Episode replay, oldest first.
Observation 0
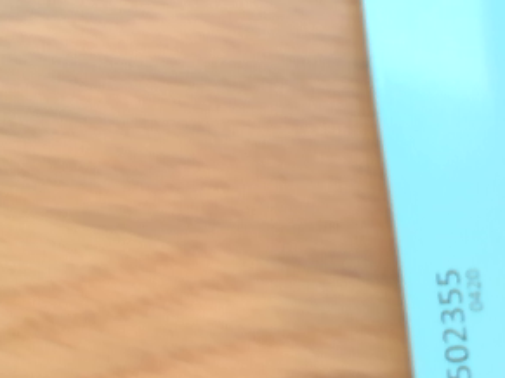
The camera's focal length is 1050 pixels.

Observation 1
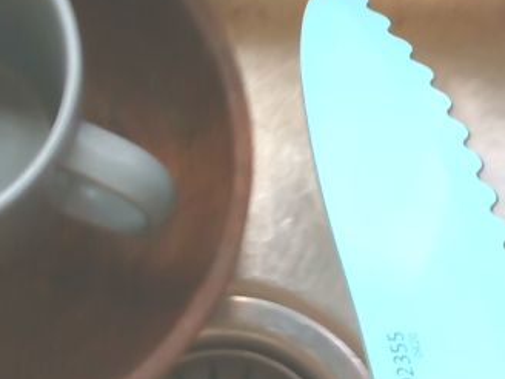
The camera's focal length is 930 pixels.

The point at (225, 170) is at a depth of 0.273 metres.
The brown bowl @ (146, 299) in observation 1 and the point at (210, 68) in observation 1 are 0.071 metres apart.
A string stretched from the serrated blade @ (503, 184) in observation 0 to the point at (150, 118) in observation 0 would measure 0.051 metres.
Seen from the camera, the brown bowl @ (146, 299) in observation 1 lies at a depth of 0.280 metres.
